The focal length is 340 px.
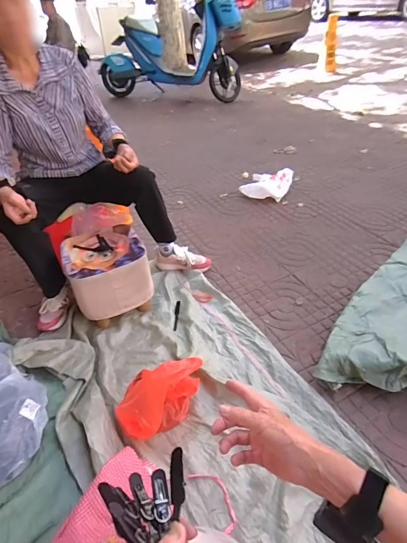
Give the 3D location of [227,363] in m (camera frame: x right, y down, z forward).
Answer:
(0.071, 0.276, 1.012)

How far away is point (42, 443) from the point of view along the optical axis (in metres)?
0.85

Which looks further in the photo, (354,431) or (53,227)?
(53,227)

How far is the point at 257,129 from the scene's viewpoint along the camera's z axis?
2.28m

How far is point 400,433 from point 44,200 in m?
1.31

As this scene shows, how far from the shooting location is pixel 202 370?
3.103 ft

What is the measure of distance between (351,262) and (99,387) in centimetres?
101.7

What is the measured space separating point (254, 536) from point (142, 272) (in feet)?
2.37

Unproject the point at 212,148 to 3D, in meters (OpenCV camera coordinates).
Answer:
(0.057, -0.821, 2.242)

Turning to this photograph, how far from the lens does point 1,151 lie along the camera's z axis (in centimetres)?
105.2

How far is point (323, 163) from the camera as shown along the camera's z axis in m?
1.96

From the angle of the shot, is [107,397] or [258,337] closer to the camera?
[107,397]

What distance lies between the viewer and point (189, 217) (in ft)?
5.35

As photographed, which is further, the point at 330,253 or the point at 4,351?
the point at 330,253

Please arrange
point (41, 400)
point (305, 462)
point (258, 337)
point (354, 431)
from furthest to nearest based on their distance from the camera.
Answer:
point (258, 337)
point (41, 400)
point (354, 431)
point (305, 462)

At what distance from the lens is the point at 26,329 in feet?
3.87

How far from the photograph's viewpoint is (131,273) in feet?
3.41

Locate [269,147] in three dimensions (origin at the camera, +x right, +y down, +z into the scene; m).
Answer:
(0.417, -0.791, 2.137)

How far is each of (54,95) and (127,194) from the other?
375 millimetres

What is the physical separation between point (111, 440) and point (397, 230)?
135.0cm

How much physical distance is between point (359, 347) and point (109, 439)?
692mm

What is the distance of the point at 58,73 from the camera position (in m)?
1.05

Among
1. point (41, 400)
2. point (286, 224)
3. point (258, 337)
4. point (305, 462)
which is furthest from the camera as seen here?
point (286, 224)
